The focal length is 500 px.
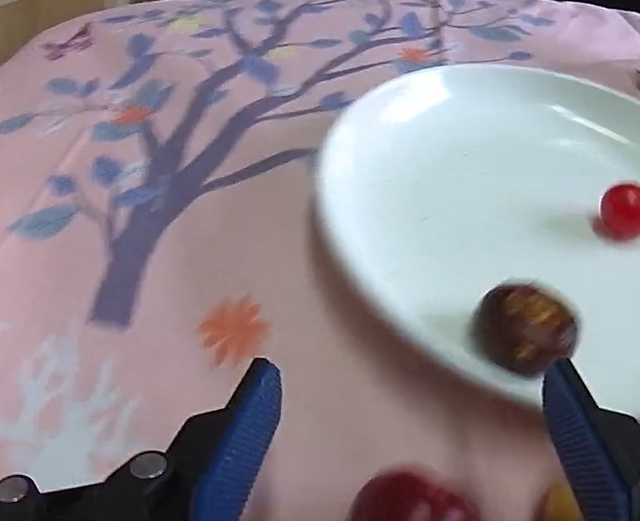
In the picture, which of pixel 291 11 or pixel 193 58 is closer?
pixel 193 58

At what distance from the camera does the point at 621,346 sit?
0.613 feet

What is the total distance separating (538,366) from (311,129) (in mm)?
202

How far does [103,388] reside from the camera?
19.2cm

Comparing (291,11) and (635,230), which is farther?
(291,11)

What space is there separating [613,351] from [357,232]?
0.124 metres

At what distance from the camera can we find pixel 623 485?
63 millimetres

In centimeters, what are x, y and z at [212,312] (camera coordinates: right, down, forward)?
(-4.8, 2.3, 21.7)

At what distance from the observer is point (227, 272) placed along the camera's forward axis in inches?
9.10

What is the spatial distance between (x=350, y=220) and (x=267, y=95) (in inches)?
6.36

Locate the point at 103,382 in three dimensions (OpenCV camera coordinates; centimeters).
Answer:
(-9.4, 5.1, 19.4)

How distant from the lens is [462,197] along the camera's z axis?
254mm

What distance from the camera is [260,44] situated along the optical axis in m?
0.395

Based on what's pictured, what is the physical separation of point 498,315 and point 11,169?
314mm

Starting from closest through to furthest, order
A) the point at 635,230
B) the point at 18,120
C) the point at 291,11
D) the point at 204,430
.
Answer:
the point at 204,430
the point at 635,230
the point at 18,120
the point at 291,11

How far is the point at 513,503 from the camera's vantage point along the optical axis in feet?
0.503

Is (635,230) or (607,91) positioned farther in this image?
(607,91)

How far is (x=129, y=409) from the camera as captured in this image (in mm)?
186

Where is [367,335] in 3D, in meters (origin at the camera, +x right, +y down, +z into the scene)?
(0.019, 0.031, 0.204)

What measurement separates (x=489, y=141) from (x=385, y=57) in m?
0.140

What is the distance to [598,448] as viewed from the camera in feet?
0.242

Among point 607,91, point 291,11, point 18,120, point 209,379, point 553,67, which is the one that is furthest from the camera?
point 291,11

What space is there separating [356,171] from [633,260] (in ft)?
0.498
